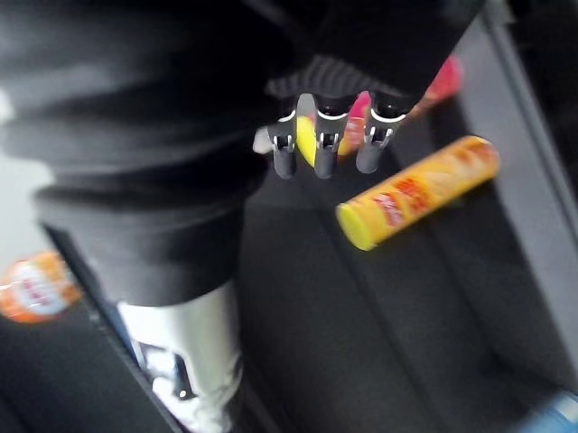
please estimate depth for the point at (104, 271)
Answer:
Around 7.1 centimeters
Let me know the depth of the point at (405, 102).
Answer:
Around 10.1 centimeters
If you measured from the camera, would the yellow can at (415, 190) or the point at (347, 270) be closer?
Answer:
The yellow can at (415, 190)
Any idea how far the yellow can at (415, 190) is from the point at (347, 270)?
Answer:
Around 21.0 centimeters
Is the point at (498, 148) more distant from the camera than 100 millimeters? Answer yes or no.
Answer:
Yes
